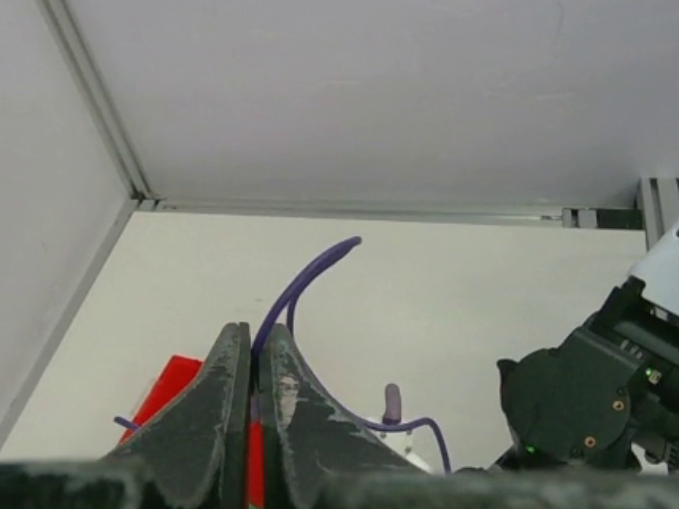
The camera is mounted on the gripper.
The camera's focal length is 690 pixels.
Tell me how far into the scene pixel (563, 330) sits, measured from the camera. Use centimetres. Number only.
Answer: 77.9
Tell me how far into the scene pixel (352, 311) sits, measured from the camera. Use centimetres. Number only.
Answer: 83.7
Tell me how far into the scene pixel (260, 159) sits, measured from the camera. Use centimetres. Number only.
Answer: 100.6
